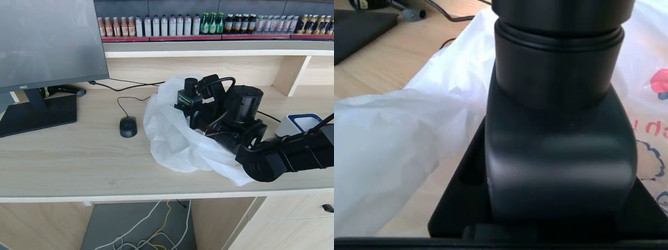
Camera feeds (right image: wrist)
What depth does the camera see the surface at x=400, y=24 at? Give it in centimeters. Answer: Depth: 46.8 centimeters.
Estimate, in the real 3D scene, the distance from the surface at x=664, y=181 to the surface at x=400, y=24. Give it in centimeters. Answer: It's about 50.8 centimeters.
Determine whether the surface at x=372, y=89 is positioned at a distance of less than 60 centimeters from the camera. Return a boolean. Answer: true
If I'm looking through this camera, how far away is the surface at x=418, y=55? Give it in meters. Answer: 0.381 meters, roughly.
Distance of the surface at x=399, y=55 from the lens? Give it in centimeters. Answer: The camera is 38.4 centimeters from the surface at x=399, y=55.
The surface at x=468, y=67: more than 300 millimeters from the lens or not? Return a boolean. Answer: false
